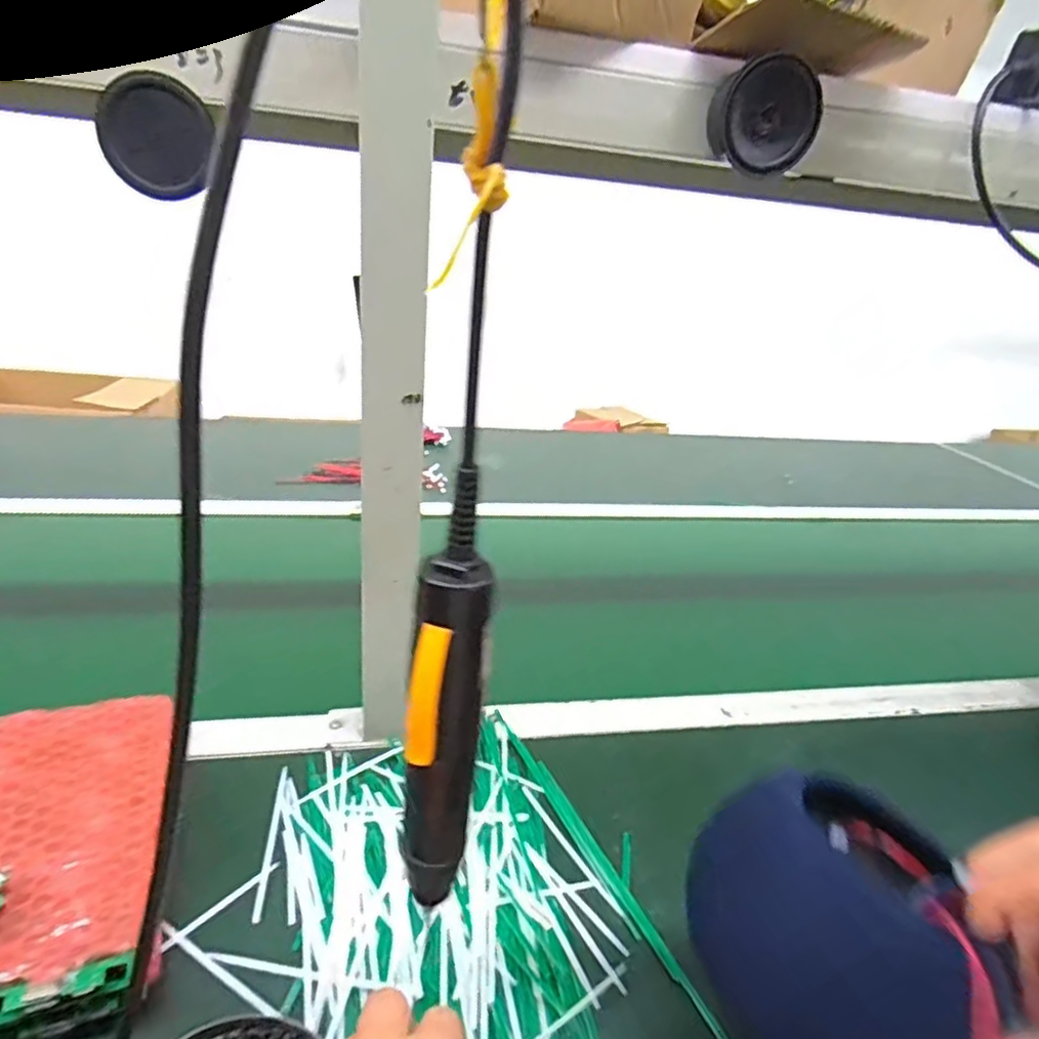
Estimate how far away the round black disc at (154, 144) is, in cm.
36.9
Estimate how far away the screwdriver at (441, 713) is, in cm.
27.3
